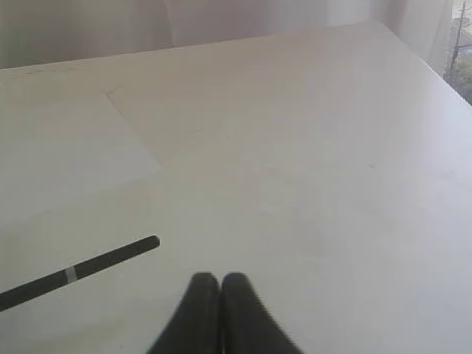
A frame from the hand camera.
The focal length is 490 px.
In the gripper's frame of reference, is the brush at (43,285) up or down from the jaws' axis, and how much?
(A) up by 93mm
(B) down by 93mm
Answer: (B) down by 93mm
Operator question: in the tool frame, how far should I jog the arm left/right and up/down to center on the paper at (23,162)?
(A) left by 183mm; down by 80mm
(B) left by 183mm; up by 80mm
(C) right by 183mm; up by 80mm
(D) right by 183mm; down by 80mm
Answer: (A) left by 183mm; down by 80mm
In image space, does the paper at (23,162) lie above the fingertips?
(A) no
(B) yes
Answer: (B) yes
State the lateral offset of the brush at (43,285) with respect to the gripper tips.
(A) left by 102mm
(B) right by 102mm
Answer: (A) left by 102mm
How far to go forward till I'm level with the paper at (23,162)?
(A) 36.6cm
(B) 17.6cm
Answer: (A) 36.6cm
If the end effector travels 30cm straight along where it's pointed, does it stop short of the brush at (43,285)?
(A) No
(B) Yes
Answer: (A) No
